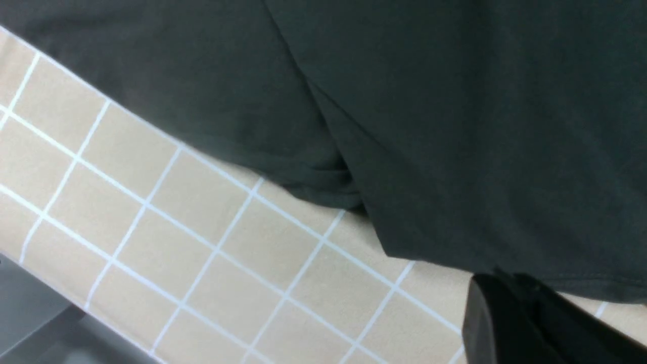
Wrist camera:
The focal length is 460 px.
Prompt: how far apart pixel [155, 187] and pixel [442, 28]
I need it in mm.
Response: 184

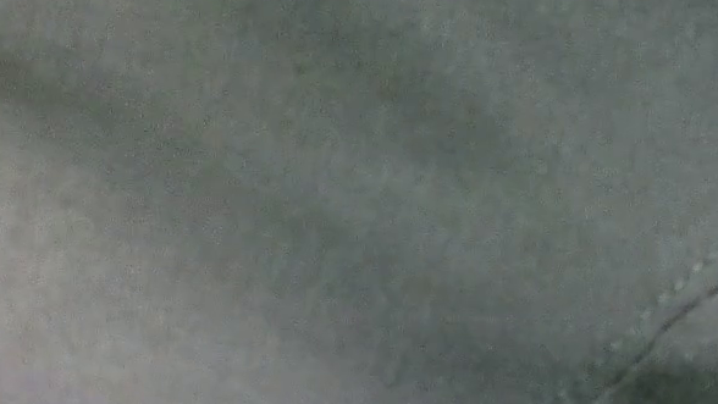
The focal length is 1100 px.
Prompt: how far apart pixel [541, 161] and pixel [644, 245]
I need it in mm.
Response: 17

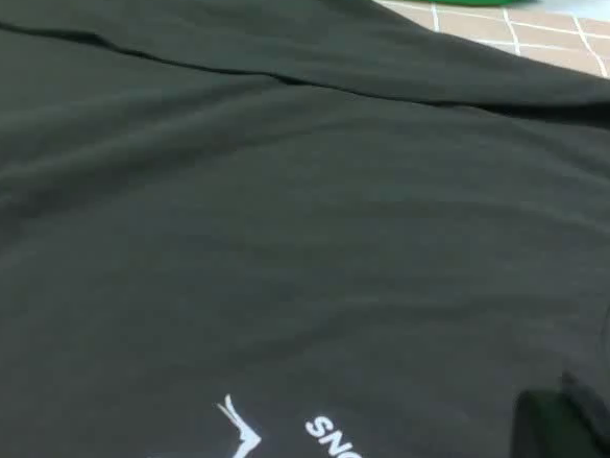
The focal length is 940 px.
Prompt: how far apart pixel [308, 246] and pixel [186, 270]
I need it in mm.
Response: 53

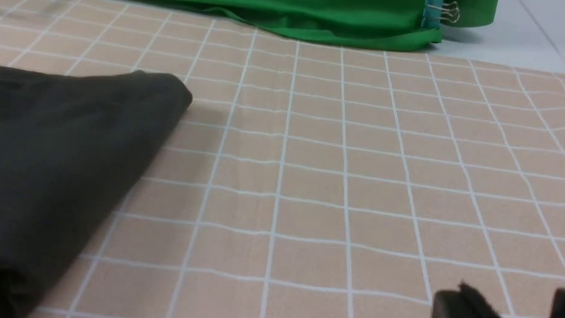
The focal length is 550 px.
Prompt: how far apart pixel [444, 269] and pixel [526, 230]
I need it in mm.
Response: 81

